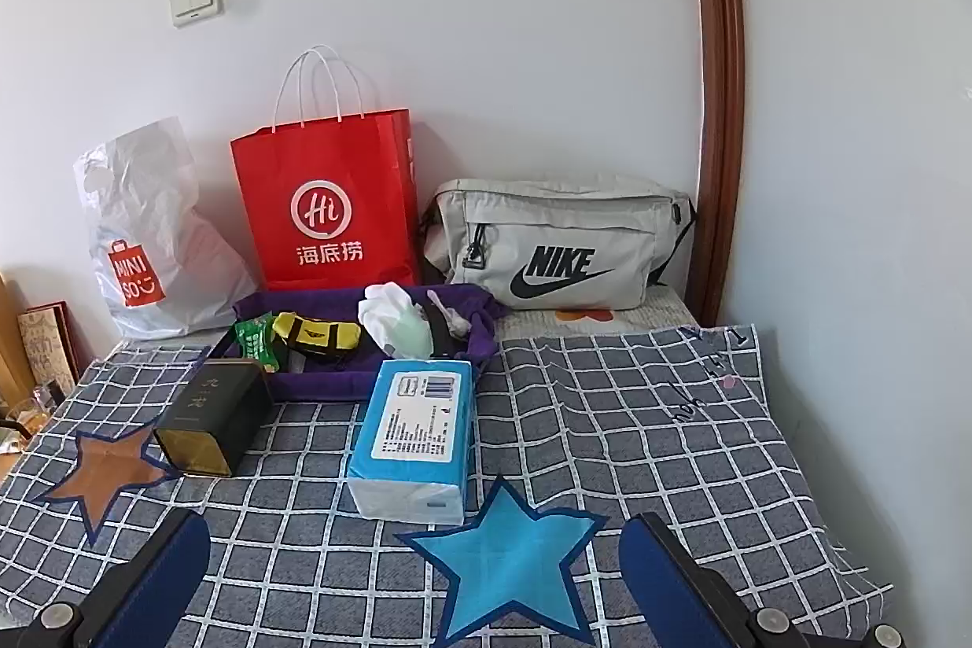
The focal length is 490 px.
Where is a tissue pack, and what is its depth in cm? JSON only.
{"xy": [406, 465], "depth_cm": 37.0}
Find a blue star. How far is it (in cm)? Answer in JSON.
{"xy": [512, 558], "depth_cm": 34.8}
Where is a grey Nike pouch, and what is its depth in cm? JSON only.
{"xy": [560, 242], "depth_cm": 60.5}
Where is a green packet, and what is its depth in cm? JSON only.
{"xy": [254, 334], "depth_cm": 61.0}
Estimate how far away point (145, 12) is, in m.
0.532
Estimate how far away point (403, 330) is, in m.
0.541
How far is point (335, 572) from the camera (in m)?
0.353
